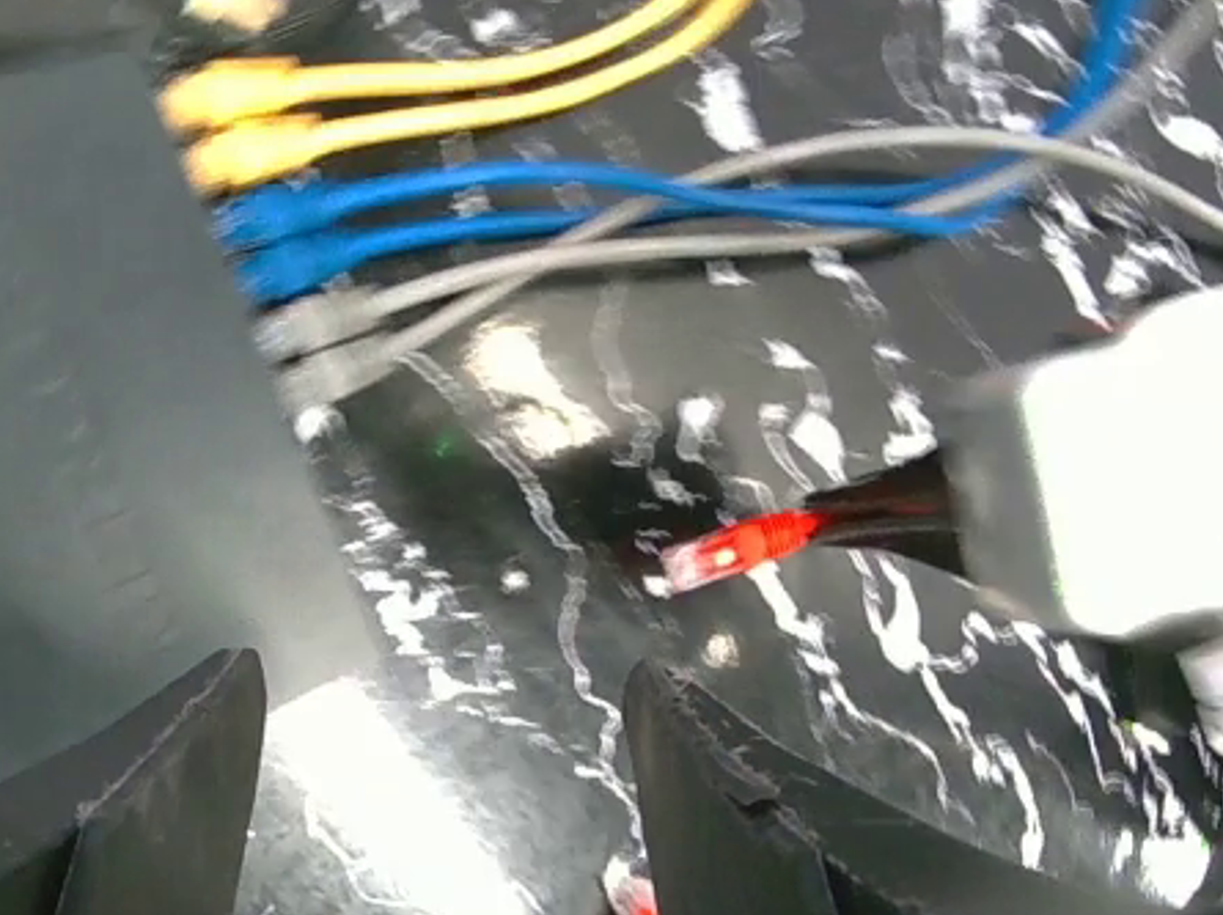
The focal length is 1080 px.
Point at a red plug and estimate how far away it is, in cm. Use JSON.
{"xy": [732, 550], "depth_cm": 30.6}
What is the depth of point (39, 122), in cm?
24.0
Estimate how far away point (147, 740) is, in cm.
10.6
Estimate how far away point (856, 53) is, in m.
0.372
